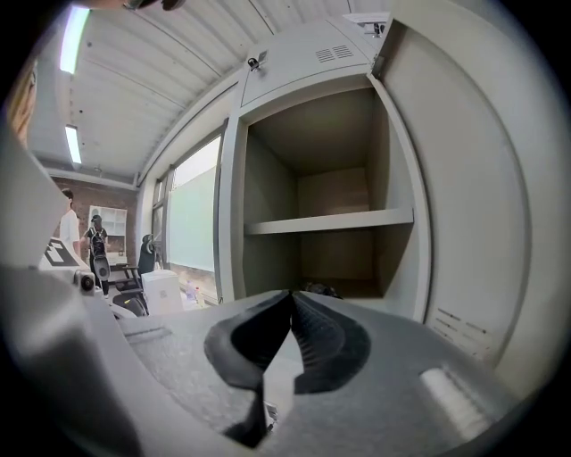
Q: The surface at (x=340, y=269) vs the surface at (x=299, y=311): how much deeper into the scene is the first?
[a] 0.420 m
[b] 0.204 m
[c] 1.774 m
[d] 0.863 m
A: [a] 0.420 m
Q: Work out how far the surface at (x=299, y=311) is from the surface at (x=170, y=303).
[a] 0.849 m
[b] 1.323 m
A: [b] 1.323 m
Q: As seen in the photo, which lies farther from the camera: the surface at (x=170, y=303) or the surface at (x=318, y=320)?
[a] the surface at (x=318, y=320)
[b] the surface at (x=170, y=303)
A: [b] the surface at (x=170, y=303)
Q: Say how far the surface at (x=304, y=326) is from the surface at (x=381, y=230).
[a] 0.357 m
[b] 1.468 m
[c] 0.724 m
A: [a] 0.357 m
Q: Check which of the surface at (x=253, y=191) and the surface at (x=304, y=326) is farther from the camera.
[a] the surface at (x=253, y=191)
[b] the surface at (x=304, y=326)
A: [a] the surface at (x=253, y=191)
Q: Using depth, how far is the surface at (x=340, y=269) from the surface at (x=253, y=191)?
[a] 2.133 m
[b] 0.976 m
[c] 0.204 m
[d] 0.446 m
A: [d] 0.446 m
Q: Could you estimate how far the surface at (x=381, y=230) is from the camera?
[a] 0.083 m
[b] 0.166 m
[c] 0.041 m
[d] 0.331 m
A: [d] 0.331 m
